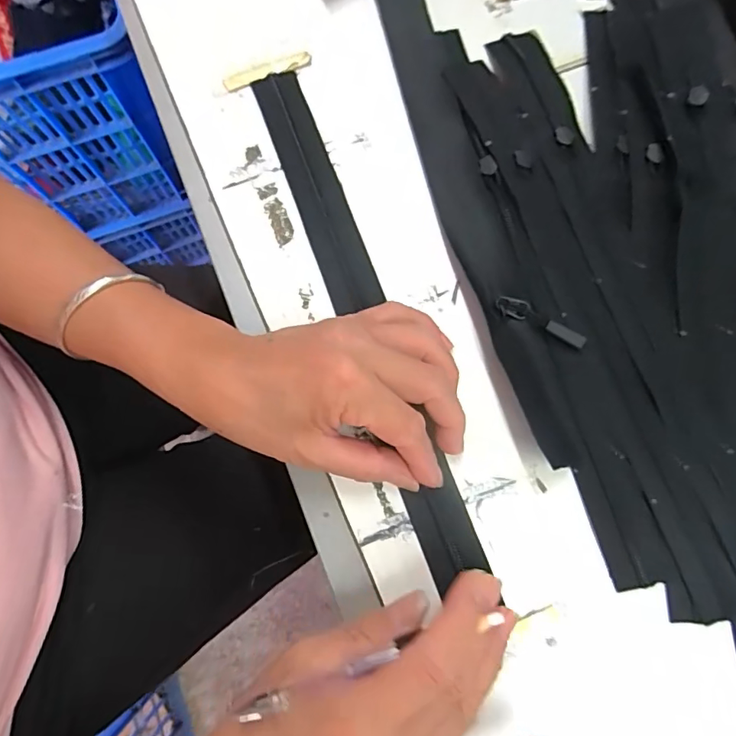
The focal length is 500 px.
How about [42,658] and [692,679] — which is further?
[42,658]

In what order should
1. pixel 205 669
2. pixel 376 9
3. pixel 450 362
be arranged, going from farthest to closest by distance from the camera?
pixel 205 669 → pixel 376 9 → pixel 450 362

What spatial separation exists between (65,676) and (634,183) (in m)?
0.48

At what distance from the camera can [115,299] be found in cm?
26.0

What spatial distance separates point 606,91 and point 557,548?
0.919 ft

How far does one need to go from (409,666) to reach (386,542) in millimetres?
72

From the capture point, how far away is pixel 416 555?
0.27 meters

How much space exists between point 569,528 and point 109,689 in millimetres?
337

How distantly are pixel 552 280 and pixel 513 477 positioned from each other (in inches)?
4.61

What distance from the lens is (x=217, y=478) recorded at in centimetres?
40.7

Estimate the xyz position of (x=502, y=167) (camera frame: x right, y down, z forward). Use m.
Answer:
(0.081, -0.121, 0.304)

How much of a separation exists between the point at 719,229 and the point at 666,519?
17.3 centimetres

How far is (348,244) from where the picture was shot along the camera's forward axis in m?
0.30

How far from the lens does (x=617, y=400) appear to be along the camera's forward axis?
0.28m

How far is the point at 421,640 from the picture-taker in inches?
8.22

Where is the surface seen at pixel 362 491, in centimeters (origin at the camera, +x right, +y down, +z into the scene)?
(-0.3, 6.8, 27.5)

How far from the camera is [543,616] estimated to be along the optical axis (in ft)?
0.86

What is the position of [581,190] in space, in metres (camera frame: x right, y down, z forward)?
(0.129, -0.107, 0.305)

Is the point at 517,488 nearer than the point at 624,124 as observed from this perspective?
Yes

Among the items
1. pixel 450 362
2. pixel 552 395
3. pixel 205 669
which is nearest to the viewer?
pixel 450 362

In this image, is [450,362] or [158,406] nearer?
[450,362]

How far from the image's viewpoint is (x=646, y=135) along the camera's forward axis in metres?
0.31

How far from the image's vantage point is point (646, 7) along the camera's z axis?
1.102 feet
